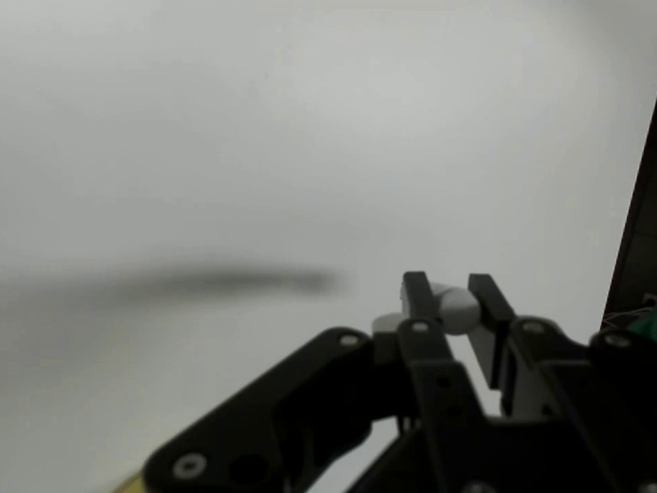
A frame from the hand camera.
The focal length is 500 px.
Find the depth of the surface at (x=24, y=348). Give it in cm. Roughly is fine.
22

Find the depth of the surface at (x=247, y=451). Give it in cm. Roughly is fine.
9

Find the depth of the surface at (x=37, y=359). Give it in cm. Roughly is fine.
22

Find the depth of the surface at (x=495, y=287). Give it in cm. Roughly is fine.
15

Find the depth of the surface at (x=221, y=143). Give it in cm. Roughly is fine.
25

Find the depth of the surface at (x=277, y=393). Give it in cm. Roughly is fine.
10

